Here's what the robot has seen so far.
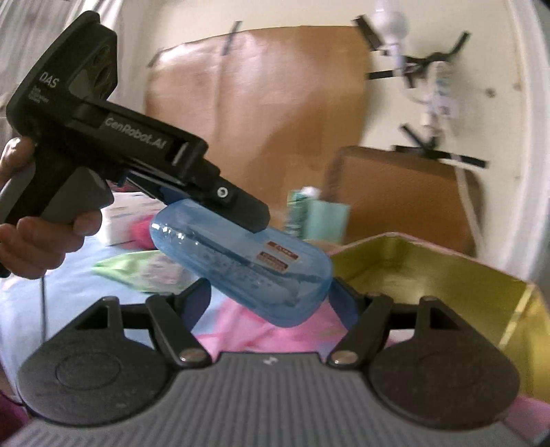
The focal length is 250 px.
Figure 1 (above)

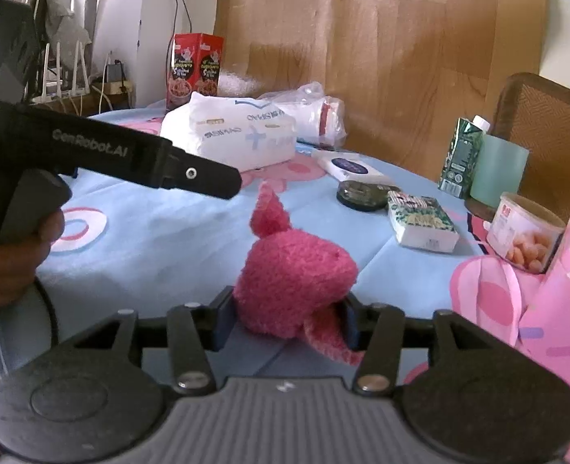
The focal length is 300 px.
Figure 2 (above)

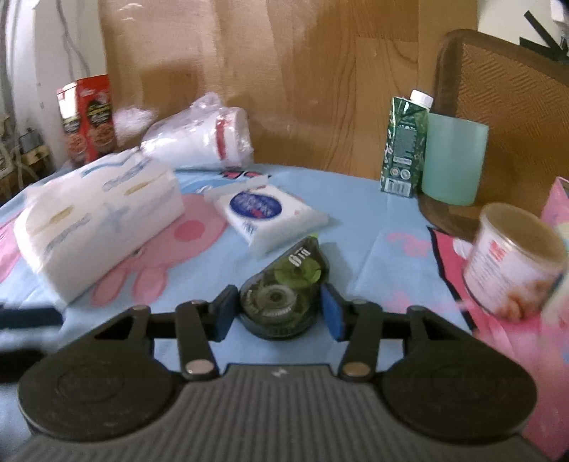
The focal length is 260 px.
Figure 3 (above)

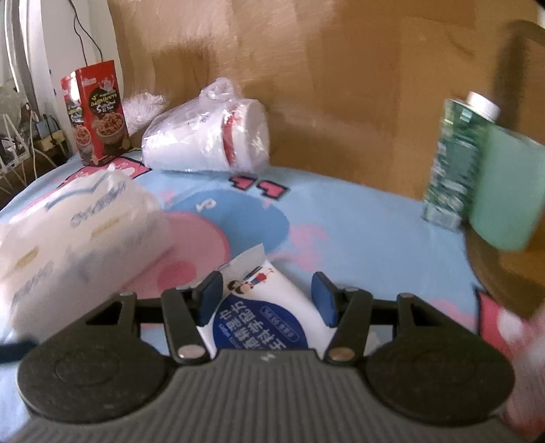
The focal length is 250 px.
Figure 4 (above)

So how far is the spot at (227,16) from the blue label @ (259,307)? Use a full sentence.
Measured in 3D, the distance from the spot at (227,16) to the blue label @ (259,307) is 0.368 meters.

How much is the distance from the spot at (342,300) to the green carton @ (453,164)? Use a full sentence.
The estimated distance from the green carton @ (453,164) to the spot at (342,300) is 0.179 meters.

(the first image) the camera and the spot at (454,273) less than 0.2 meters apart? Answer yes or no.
no

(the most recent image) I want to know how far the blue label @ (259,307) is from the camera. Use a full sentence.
Measured from the camera, the blue label @ (259,307) is 0.125 meters away.

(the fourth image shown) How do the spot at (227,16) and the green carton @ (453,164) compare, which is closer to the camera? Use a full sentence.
From the camera's viewpoint, the closer of the spot at (227,16) and the green carton @ (453,164) is the green carton @ (453,164).

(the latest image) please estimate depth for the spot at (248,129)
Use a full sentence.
The spot at (248,129) sits 0.247 meters from the camera.

